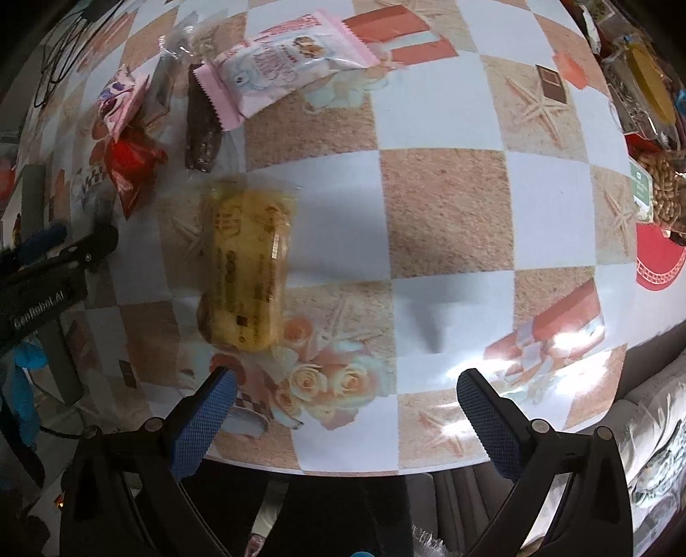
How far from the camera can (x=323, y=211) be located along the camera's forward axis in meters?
0.123

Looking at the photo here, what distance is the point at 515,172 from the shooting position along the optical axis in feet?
0.348

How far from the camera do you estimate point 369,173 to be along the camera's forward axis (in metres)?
0.116

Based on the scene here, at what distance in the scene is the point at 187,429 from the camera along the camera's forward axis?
0.200 ft

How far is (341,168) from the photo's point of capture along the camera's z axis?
11.6 cm

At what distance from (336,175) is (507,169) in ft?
0.290

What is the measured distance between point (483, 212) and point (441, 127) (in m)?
0.047

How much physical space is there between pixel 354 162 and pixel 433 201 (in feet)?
0.138

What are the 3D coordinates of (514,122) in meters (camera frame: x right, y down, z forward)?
(0.090, -0.090, 0.097)

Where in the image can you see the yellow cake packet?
(246, 267)

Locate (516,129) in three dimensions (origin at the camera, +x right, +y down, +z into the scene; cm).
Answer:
(9.1, -8.6, 9.8)

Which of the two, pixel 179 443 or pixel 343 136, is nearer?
pixel 179 443

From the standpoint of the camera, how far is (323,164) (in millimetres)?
116

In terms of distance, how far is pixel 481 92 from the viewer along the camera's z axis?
0.309 feet

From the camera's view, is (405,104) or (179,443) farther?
(405,104)

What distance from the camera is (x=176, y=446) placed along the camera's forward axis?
51 mm

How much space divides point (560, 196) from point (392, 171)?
0.101 metres

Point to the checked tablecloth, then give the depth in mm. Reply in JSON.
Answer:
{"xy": [446, 205], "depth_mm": 117}
